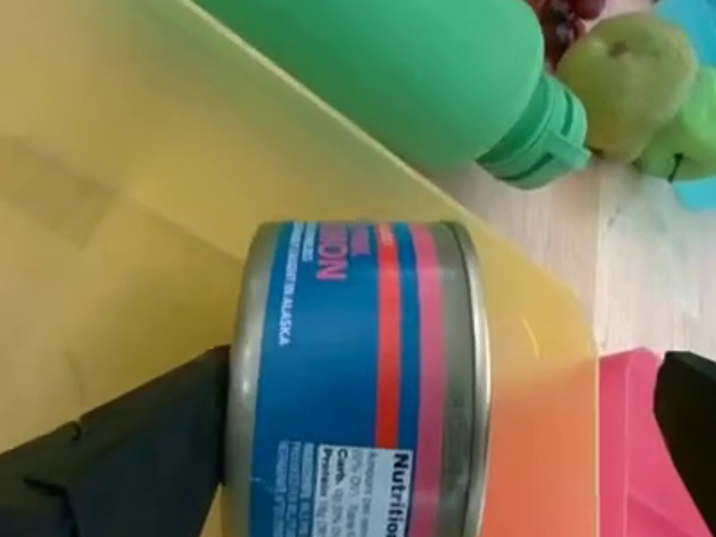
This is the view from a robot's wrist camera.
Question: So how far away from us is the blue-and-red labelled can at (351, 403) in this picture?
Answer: 93 mm

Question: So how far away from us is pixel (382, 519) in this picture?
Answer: 94 mm

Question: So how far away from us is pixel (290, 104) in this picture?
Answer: 185 mm

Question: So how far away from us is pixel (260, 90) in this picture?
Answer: 180 mm

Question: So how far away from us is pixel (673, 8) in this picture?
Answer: 445 mm

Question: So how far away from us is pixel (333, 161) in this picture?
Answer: 208 mm

